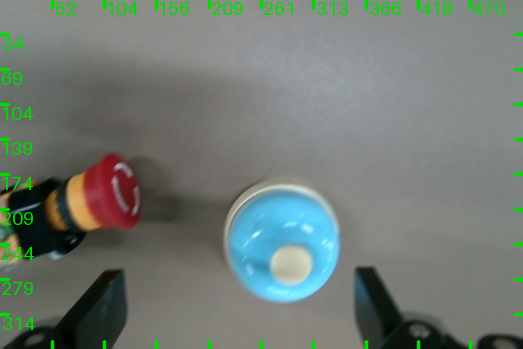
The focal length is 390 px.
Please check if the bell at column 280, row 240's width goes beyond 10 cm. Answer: No.
